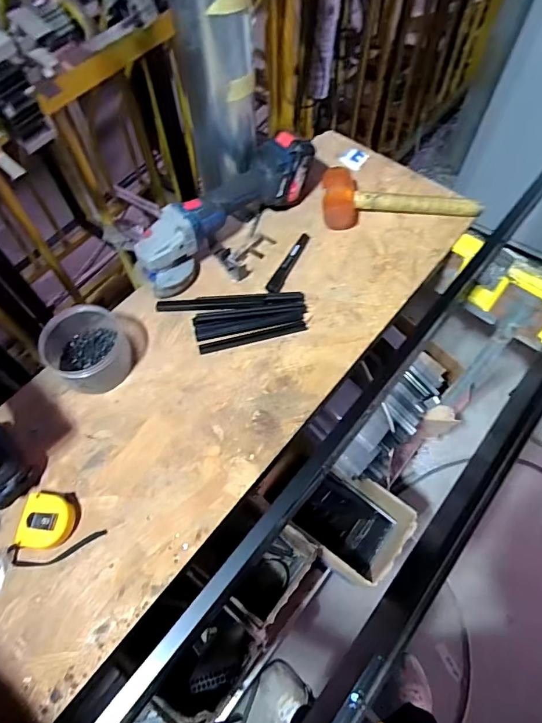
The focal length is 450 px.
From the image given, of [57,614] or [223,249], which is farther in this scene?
[223,249]

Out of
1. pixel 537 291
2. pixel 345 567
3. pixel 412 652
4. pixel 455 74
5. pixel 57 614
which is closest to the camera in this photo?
pixel 57 614

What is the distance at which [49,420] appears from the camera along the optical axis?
67.5 centimetres

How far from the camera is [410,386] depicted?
45.51 inches

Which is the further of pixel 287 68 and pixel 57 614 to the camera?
pixel 287 68

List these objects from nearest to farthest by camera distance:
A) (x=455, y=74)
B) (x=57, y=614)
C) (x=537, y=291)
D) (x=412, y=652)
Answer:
(x=57, y=614) < (x=537, y=291) < (x=412, y=652) < (x=455, y=74)

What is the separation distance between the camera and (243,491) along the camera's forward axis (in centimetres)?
61.7

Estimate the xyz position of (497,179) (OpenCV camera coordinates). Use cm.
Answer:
(77.1, -61.8, 154.1)

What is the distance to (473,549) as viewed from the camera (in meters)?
1.405

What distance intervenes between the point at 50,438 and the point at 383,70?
166.5 centimetres

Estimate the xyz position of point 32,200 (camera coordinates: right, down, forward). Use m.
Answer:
(-0.818, -0.548, 1.539)

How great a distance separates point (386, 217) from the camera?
0.855 metres

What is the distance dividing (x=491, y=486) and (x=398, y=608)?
238 mm

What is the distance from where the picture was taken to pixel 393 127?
1.920 metres

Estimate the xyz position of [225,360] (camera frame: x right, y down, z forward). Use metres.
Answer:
(-0.074, -0.002, 0.710)

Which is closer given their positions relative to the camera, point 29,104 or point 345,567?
point 29,104

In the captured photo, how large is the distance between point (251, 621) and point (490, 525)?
0.910 metres

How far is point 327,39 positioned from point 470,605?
1.575 m

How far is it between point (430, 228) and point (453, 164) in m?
1.633

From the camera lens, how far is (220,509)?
60.5cm

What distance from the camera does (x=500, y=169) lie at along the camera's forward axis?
1.522m

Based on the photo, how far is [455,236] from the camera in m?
0.820

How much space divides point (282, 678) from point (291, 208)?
4.154 feet
